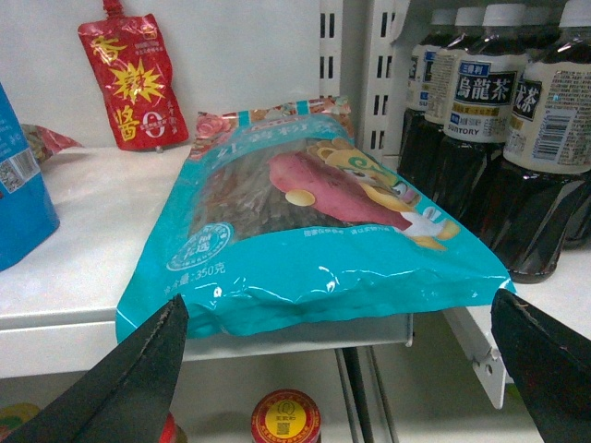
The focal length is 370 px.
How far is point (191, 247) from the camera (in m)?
0.224
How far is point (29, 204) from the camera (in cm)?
27.7
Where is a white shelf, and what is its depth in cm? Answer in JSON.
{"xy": [84, 240], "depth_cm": 28.7}
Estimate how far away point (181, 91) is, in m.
0.464
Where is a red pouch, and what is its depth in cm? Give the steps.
Location: (130, 83)
Edges: (100, 86), (170, 62)
Span in the image = sqrt((170 - 100)^2 + (86 - 62)^2) = 74 px
Actual span: about 8.7 cm
Depth = focal length * actual span / span in the image = 370 * 8.7 / 74 = 43.5 cm
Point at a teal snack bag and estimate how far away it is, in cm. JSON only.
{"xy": [305, 232], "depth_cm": 20.8}
